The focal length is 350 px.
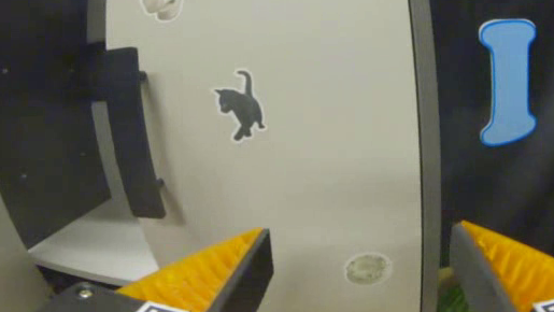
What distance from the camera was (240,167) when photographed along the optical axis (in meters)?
0.269

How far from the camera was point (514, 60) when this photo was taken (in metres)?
0.506

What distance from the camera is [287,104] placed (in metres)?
0.248

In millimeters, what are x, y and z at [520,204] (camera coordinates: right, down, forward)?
(520, 152, 622)

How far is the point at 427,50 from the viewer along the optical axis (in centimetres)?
22.2

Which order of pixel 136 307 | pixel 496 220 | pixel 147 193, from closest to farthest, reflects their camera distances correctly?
pixel 136 307
pixel 147 193
pixel 496 220

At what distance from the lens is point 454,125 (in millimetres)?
569

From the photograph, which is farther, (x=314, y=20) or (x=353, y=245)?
(x=353, y=245)

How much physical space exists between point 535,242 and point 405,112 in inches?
29.04

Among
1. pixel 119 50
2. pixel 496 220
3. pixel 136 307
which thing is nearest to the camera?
pixel 136 307

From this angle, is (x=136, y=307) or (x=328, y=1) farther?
(x=328, y=1)

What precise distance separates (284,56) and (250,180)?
0.111 metres

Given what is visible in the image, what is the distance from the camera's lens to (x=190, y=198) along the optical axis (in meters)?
0.283

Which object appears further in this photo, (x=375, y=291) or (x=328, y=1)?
(x=375, y=291)

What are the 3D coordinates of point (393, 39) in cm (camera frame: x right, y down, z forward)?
(8.2, -9.4, 22.3)

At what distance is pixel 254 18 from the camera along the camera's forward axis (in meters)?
0.227

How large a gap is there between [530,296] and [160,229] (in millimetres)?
284

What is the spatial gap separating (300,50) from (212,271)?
17.8 centimetres

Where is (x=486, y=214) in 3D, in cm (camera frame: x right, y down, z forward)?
(43.6, 16.5, 63.8)

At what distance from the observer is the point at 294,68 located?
23.8 centimetres

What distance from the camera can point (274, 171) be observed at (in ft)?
0.880

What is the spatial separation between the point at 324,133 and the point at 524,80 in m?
0.523

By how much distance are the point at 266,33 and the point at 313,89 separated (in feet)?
0.188
